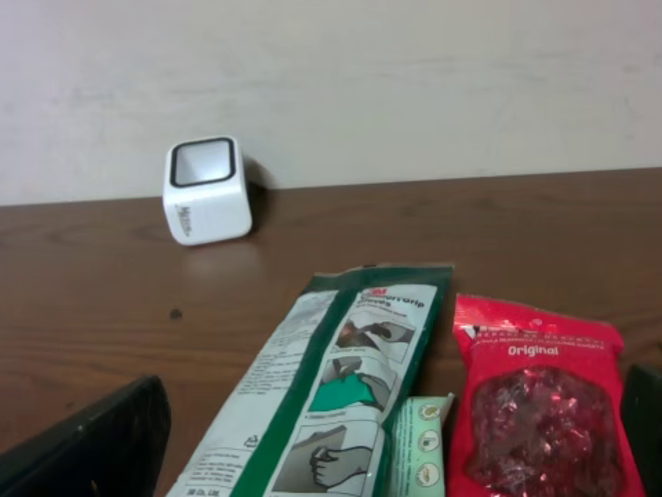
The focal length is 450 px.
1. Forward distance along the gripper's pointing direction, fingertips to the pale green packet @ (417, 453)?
0.098 m.
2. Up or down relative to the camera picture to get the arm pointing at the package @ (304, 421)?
Down.
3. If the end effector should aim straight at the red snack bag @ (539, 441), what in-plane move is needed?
Right: 0.080 m; down: 0.120 m.
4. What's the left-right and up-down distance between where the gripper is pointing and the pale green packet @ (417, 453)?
Right: 0.015 m; down: 0.127 m.
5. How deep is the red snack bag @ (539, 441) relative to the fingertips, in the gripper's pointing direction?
0.100 m.
